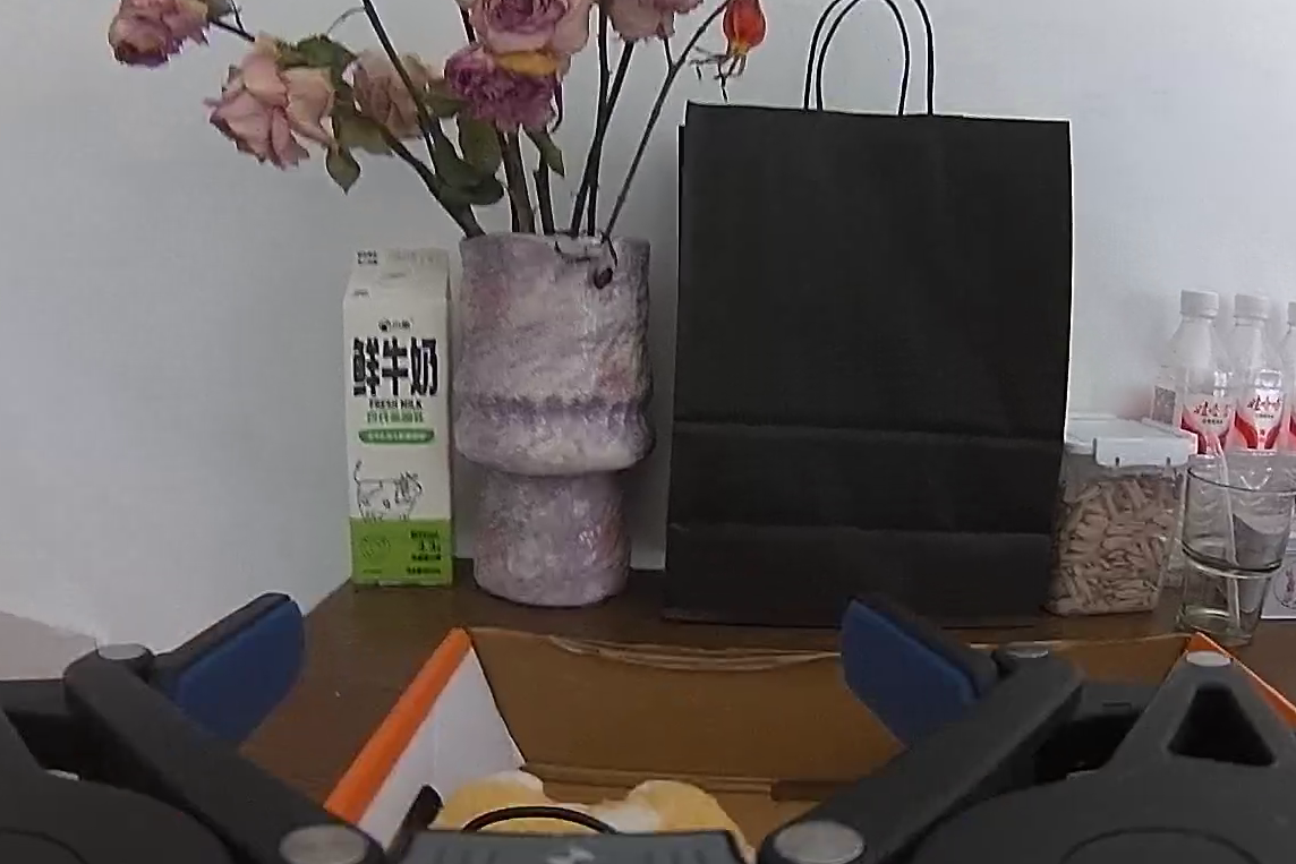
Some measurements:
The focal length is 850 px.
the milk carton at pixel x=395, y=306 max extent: 23.6 centimetres
